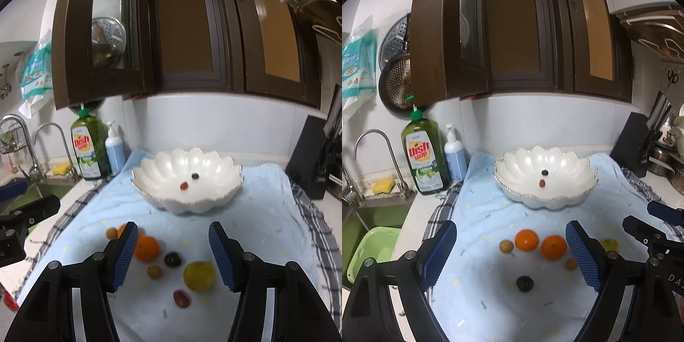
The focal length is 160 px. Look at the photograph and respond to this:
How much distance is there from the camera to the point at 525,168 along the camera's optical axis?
0.526m

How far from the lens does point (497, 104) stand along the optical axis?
1.552 ft

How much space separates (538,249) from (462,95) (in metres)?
0.313

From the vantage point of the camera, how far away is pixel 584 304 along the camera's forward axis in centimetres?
17.1

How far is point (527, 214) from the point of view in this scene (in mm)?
367

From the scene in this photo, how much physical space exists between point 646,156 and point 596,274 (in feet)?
1.993

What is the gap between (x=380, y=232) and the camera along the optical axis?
0.441 meters

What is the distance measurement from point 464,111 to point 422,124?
144 millimetres

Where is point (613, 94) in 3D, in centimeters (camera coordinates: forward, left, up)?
(57.1, -45.3, 35.3)

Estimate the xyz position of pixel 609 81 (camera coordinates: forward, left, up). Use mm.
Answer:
(541, -424, 398)

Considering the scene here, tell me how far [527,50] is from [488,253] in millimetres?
700

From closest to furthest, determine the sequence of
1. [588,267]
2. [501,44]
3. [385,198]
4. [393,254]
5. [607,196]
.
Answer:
[588,267] < [393,254] < [607,196] < [385,198] < [501,44]

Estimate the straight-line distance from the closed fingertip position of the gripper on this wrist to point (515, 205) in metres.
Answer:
0.265

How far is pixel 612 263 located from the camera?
0.061 m

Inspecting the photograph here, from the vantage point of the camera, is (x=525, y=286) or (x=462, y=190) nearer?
(x=525, y=286)

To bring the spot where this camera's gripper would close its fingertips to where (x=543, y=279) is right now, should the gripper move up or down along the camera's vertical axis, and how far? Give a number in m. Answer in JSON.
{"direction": "down", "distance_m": 0.141}

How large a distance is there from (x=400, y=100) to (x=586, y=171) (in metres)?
0.589

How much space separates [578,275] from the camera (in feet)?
0.722

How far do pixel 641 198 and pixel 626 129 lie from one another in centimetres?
26.6

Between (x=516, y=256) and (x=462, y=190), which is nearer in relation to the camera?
(x=516, y=256)

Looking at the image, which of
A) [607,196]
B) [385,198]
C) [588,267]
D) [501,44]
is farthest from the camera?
[501,44]

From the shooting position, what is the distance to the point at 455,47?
0.624ft

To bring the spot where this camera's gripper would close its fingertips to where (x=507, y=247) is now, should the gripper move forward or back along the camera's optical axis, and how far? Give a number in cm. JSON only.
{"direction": "forward", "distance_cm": 14.5}

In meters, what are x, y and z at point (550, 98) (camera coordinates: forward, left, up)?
(0.489, -0.125, 0.240)

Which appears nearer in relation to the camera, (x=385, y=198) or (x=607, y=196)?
(x=607, y=196)

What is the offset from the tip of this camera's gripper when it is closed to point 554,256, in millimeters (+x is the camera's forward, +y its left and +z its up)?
(118, -74, -106)

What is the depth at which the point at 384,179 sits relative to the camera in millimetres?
493
